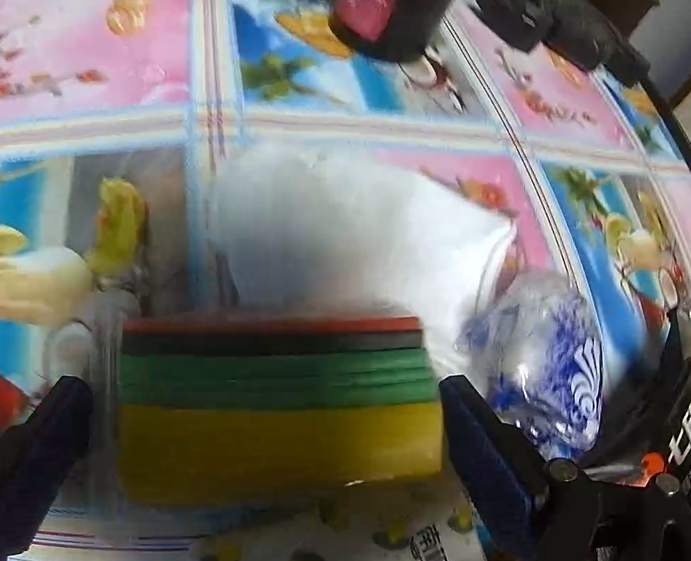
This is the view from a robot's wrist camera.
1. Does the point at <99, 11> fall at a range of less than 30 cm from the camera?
Yes
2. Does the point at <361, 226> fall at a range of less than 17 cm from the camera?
Yes
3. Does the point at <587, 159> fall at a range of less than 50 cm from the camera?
Yes
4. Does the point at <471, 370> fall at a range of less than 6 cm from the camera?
No
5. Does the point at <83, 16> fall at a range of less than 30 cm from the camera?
Yes
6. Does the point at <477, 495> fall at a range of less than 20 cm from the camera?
Yes
